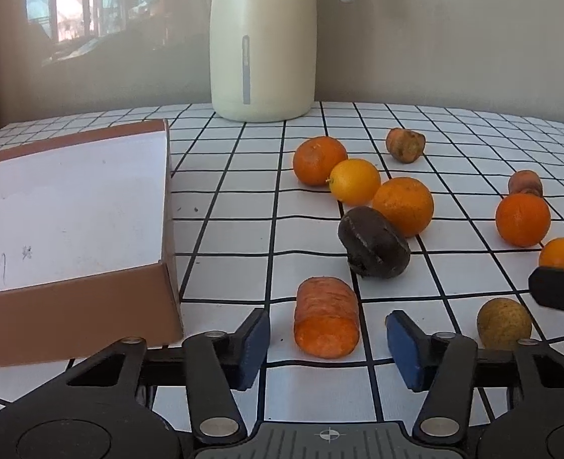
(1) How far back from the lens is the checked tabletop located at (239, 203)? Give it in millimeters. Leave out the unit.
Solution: 276
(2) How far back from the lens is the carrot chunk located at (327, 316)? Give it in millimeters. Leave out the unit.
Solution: 149
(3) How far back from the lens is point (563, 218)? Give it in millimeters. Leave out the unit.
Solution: 248
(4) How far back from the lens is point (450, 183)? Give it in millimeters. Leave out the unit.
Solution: 301
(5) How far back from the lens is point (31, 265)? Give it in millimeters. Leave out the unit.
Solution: 211
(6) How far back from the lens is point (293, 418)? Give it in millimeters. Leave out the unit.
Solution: 134
